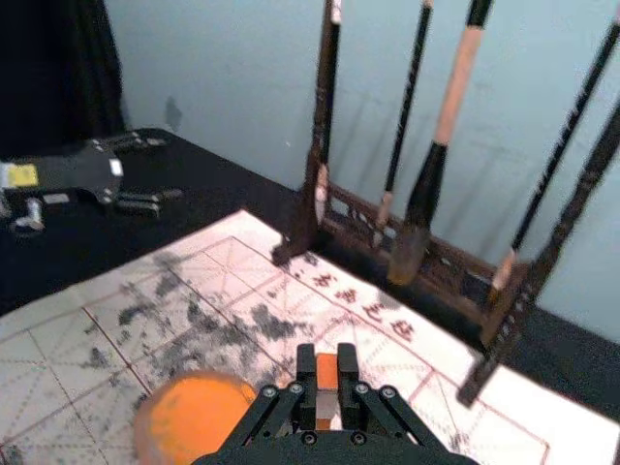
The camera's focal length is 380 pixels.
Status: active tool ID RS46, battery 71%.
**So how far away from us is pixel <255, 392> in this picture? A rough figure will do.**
31 cm

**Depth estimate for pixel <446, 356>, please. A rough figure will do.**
37 cm

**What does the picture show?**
A gripper is over a table with an ink-stained practice sheet, a rounded orange object, and a dark wooden rack of calligraphy brushes, with a dark grey device at the left.

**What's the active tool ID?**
The active tool ID is RS46.

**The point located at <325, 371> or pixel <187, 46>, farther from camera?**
pixel <187, 46>

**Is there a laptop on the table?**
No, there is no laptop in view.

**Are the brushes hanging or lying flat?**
The brushes are hanging upright from the wooden rack.

